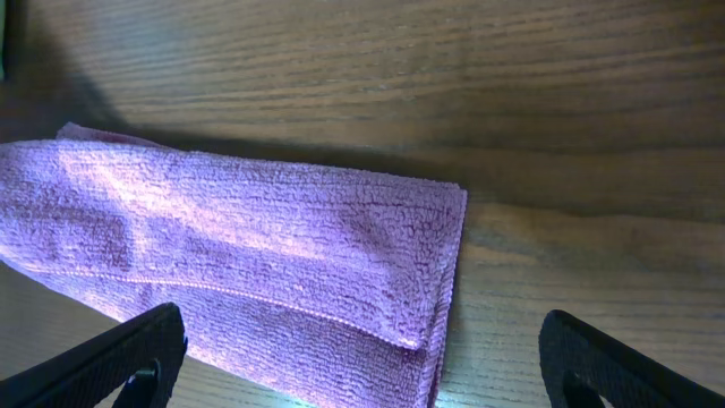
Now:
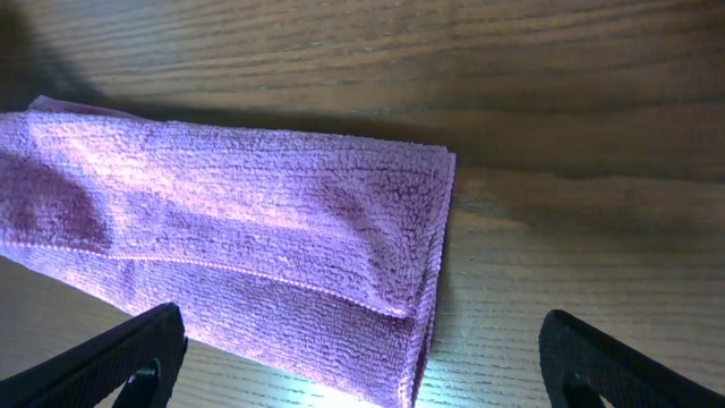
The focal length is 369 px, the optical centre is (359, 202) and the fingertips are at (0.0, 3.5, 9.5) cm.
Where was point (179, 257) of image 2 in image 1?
[197, 282]
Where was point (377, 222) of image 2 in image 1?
[392, 255]
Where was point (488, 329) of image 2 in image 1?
[498, 361]
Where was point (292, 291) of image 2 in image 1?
[307, 320]
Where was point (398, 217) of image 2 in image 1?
[412, 251]
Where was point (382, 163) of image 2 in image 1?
[397, 199]
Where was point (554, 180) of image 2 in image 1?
[562, 217]
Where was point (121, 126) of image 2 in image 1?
[147, 155]
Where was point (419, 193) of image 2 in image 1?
[433, 229]
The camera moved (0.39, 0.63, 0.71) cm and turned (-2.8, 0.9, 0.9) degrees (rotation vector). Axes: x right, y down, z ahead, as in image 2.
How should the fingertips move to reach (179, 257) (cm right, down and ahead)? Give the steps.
In image 1: (197, 282)
Lens distortion: small
Without the rotation = (197, 282) rotated by (2.8, -0.9, -0.9) degrees = (193, 266)
Shift in x = 193 - 179 = 14 px
Pixels from centre = 193 - 359 = -166 px
Depth = (focal length * move right - pixels from centre * move ahead) / shift = (369 * 0.39 - (-166) * 0.71) / 14 = (143.91 - (-117.86)) / 14 = 261.77 / 14 = 18.7 cm
Right of the camera = (x - centre x) * depth / focal length = (179 - 359) * 18.7 / 369 = -9.1 cm
Down from the camera = (y - centre y) * depth / focal length = (257 - 202) * 18.7 / 369 = 2.8 cm
Offset = (right, down, depth) - fingertips = (-9.1, 2.8, 18.7) - (0.0, 3.5, 9.5) = (-9.1, -0.7, 9.2) cm
Would closing now pinch that exact spot? no
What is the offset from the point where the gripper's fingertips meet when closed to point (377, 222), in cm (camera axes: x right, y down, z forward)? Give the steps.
In image 1: (392, 255)
Lens distortion: small
Without the rotation = (392, 255) rotated by (2.8, -0.9, -0.9) degrees = (387, 236)
Shift in y = 236 - 222 = 14 px
Pixels from centre = 236 - 202 = 34 px
Depth = (focal length * move down - pixels from centre * move ahead) / shift = (369 * 0.63 - 34 * 0.71) / 14 = (232.47 - 24.14) / 14 = 208.33 / 14 = 14.9 cm
Right of the camera = (x - centre x) * depth / focal length = (377 - 359) * 14.9 / 369 = 0.7 cm
Down from the camera = (y - centre y) * depth / focal length = (222 - 202) * 14.9 / 369 = 0.8 cm
Offset = (right, down, depth) - fingertips = (0.7, 0.8, 14.9) - (0.0, 3.5, 9.5) = (0.7, -2.7, 5.4) cm
Would closing now pinch that exact spot? no
